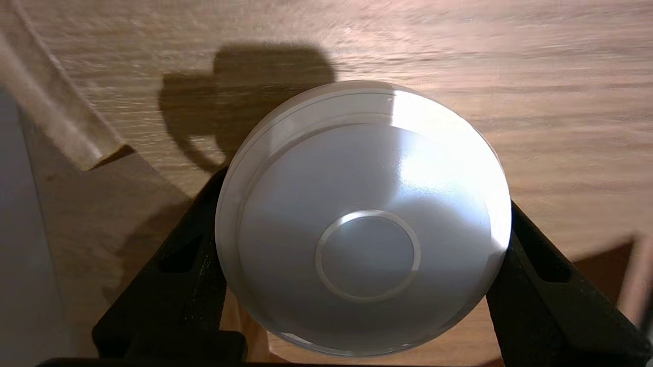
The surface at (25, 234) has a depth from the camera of 0.753 m.
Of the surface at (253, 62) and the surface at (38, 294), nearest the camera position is the surface at (253, 62).
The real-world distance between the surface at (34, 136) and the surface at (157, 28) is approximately 0.870 m.
